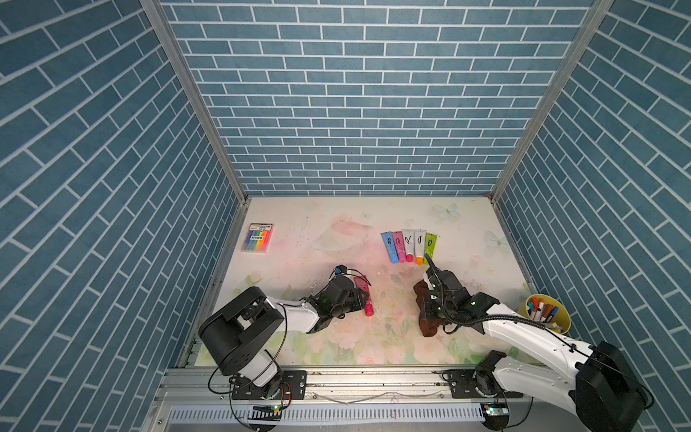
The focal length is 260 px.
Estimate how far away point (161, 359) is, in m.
0.759
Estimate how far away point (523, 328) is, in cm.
52.3
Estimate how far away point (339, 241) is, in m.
1.078
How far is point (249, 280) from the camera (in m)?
0.968
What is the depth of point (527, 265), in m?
1.061
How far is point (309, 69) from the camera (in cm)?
84.0
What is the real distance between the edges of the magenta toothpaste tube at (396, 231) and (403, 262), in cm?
14.5
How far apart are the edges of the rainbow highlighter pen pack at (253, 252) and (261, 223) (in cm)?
12.5
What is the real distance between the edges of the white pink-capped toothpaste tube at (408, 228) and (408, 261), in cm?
15.2
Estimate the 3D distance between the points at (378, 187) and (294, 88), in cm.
55.0
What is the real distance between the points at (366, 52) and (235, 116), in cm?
51.5
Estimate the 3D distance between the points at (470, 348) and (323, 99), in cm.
94.5
